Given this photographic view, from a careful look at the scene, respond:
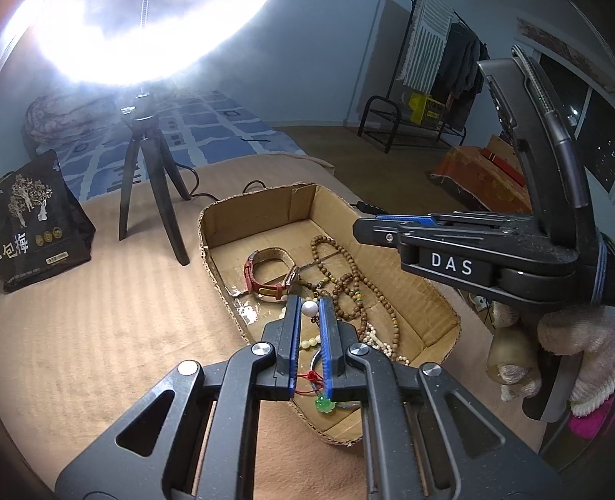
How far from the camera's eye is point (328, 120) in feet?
5.956

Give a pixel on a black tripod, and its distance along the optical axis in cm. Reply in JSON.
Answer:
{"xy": [150, 169], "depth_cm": 21.0}

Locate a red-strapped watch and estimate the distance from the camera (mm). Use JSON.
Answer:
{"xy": [269, 273], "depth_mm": 267}

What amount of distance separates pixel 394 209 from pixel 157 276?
1031mm

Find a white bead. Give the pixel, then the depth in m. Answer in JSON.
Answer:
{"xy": [309, 308], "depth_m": 0.120}

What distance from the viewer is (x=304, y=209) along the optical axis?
0.337 meters

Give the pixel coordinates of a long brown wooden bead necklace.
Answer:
[346,285]

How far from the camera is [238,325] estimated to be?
0.160 m

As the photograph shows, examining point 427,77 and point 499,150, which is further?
point 427,77

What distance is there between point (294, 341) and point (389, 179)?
135.8cm

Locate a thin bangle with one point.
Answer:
(316, 359)

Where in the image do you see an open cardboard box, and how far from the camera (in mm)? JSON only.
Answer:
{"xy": [265, 210], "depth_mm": 301}

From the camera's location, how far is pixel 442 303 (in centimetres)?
20.7

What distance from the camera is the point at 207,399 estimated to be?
0.210 feet

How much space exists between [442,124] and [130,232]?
2825 mm

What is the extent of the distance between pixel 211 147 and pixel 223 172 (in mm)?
163

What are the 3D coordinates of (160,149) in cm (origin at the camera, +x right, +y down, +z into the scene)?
(-16.4, -10.4, 21.1)

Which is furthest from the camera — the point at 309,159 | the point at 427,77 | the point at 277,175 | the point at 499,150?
the point at 427,77

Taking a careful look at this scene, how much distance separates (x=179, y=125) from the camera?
62.1 cm

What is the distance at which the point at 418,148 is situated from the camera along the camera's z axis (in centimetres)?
194.4

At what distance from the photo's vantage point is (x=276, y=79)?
1.346 meters

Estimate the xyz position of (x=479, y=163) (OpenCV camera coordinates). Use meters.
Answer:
(1.062, -0.489, 1.124)

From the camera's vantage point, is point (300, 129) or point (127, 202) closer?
point (127, 202)
